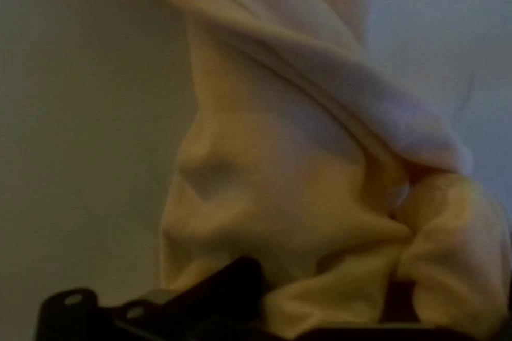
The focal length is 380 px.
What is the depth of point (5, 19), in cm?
12.9
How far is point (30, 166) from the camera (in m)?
0.142
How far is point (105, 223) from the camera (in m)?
0.149
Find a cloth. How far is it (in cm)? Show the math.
Pixel: (323, 188)
Edge pixels: (176, 168), (470, 169)
Size in the image = sqrt((470 - 176)^2 + (169 - 168)^2) = 294 px
Physical size: about 9.7 cm
Distance = focal length * physical size / size in the image = 380 * 9.7 / 294 = 12.5 cm
